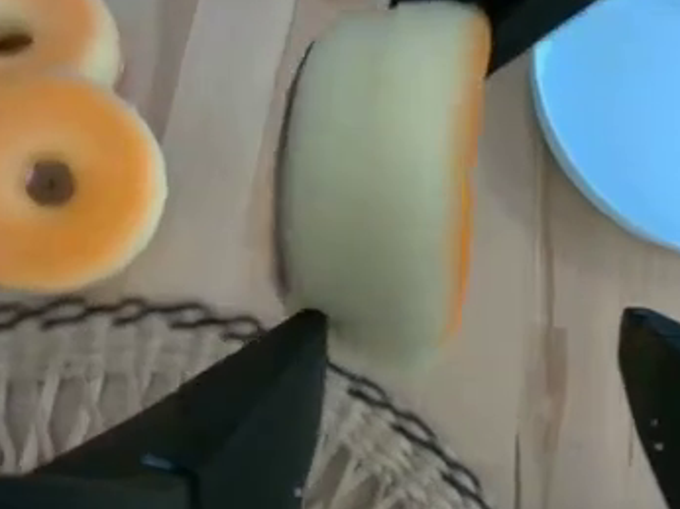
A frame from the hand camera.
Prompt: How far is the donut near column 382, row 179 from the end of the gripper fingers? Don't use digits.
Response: Thirty-three millimetres

